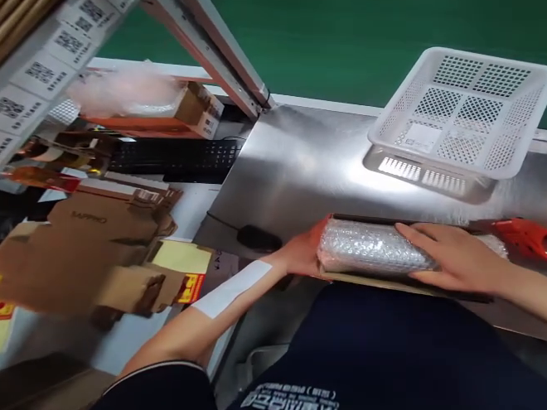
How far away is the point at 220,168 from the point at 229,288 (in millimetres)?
478

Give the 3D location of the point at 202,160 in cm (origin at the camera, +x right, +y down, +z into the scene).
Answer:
(-20.5, -18.0, 83.4)

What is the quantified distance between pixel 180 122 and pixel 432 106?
68.1 centimetres

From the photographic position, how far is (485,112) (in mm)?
548

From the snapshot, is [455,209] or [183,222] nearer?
[455,209]

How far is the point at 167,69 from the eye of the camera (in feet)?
2.107

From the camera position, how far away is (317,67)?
1.404 m

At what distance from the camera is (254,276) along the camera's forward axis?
1.496ft

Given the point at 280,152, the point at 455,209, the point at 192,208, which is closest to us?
the point at 455,209

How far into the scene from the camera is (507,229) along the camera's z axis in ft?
1.526

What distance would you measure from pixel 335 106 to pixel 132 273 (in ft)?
2.369

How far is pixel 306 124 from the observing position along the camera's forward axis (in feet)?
2.384

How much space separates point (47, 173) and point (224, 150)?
1.651 ft

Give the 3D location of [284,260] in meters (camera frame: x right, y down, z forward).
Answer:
(0.023, 0.128, 0.480)

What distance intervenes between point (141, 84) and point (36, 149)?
394 millimetres

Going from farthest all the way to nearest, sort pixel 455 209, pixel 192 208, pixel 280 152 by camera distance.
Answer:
pixel 192 208 → pixel 280 152 → pixel 455 209

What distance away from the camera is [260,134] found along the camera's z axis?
0.741m

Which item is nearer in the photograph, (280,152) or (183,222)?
(280,152)

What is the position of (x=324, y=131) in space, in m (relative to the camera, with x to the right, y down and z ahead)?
(0.145, -0.279, 0.713)

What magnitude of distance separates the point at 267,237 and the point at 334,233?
272 mm

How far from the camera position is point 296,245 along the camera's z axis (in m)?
0.481

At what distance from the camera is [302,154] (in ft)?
2.467

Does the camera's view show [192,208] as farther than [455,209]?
Yes
